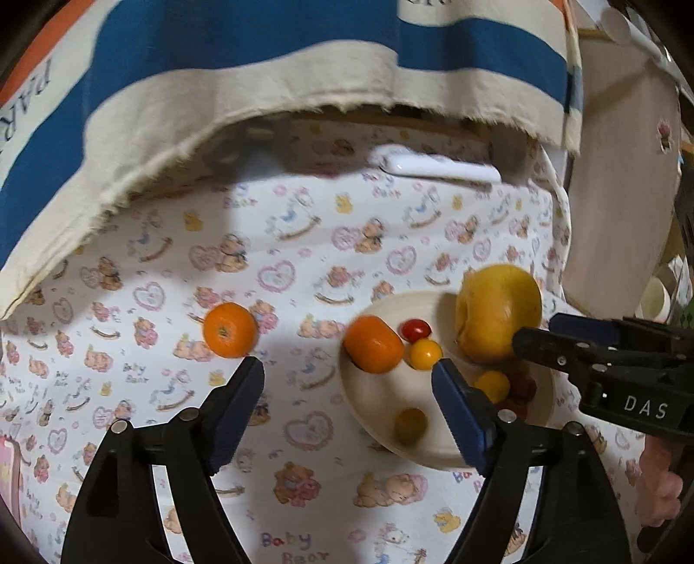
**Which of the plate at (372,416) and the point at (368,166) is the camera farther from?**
The point at (368,166) is the farther one.

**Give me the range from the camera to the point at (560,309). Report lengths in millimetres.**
I'd say 333 mm.

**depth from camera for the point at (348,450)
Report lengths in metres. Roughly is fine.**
Roughly 0.16 m from the viewpoint.

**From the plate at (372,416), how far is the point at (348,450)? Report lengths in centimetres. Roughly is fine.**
Somewhere around 3 cm.

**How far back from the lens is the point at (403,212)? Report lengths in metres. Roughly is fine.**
The camera is 0.25 m from the point at (403,212).

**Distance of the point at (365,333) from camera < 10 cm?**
nope

